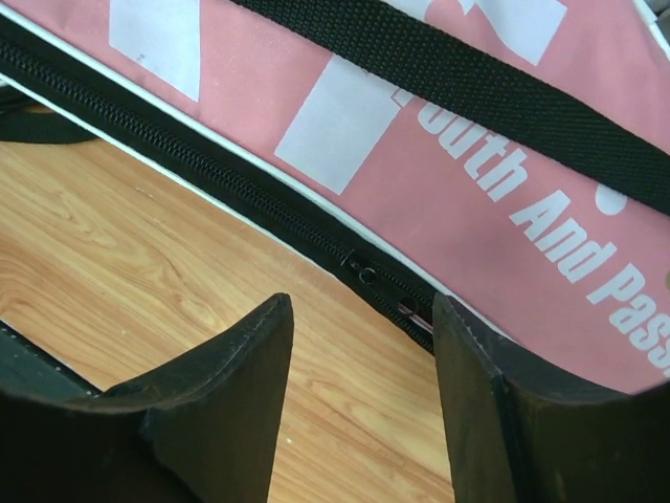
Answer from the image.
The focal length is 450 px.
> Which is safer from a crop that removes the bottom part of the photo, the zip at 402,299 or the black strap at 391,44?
the black strap
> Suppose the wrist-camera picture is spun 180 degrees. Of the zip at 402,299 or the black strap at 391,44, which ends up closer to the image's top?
the zip
